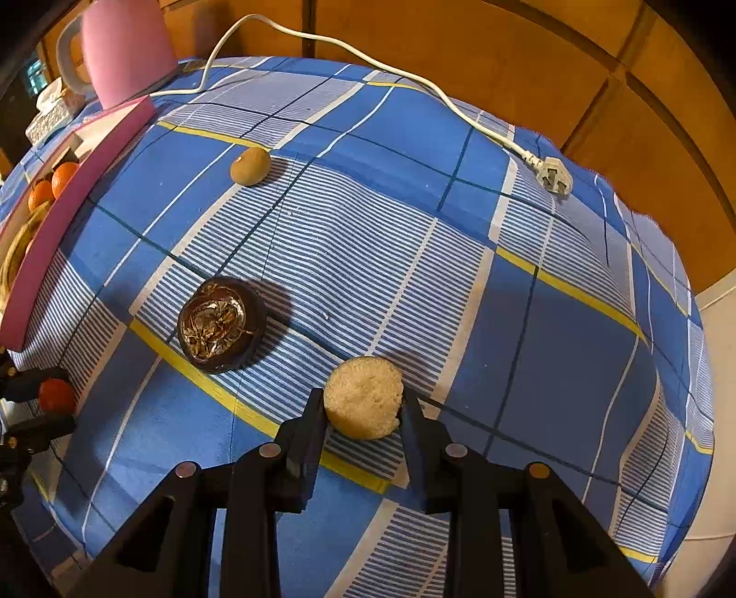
> Range to the pale half-fruit @ x=363, y=396?
10.4 cm
> Range to the spot at pixel x=301, y=485?
6.8 cm
> Range to the spot at pixel x=550, y=320?
15.3 cm
> Range to the spot at pixel x=319, y=266?
15.1 cm
